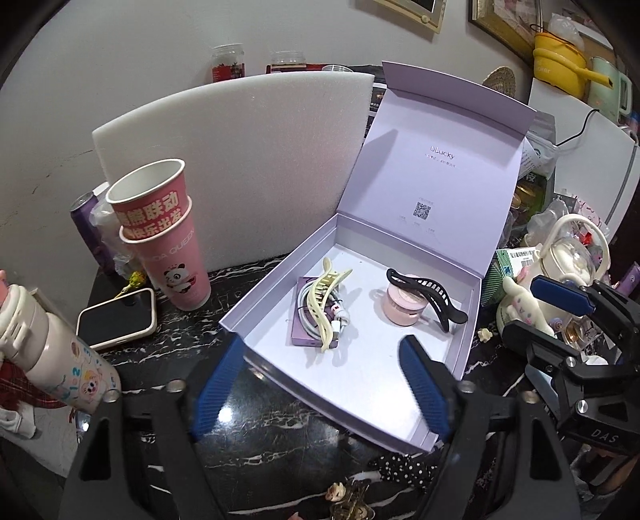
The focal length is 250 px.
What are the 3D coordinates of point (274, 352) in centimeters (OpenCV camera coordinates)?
(-4.9, 8.9, 25.6)

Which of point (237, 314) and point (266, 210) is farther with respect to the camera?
point (266, 210)

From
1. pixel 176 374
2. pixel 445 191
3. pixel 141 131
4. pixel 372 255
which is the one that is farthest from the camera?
pixel 372 255

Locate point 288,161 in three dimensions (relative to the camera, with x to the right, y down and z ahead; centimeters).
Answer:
(-3.6, -13.1, 27.0)

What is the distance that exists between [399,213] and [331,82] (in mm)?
187

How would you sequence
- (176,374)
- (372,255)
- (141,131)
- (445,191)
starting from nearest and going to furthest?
(141,131) < (176,374) < (445,191) < (372,255)

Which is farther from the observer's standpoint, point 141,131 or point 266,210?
point 266,210

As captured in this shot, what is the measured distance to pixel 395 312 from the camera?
0.275 meters

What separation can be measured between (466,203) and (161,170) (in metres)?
0.366

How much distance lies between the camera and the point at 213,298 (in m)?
0.306

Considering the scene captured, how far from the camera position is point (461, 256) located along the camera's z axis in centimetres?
27.5

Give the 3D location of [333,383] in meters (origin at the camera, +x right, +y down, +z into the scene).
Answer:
(0.015, 0.116, 0.235)

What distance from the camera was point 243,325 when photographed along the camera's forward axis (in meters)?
0.254

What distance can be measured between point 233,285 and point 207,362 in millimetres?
249

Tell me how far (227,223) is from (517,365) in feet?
1.440

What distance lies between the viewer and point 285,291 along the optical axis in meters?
0.304

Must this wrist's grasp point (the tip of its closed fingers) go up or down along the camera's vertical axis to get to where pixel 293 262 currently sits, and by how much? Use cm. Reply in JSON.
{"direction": "up", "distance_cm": 4.5}

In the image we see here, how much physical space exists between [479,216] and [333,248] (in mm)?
219

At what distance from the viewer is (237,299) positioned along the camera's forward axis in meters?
0.307

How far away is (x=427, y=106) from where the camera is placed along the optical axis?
27.3 cm

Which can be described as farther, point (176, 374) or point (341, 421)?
point (176, 374)

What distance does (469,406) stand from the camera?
2.36 inches

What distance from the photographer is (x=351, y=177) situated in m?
0.330

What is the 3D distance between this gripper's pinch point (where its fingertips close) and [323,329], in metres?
0.108

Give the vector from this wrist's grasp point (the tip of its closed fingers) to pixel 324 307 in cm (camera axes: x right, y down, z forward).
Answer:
(0.6, 0.2, 11.8)

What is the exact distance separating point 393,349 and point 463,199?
0.208m

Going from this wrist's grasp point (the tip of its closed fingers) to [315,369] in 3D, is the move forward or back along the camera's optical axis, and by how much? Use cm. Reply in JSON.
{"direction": "forward", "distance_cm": 11.5}
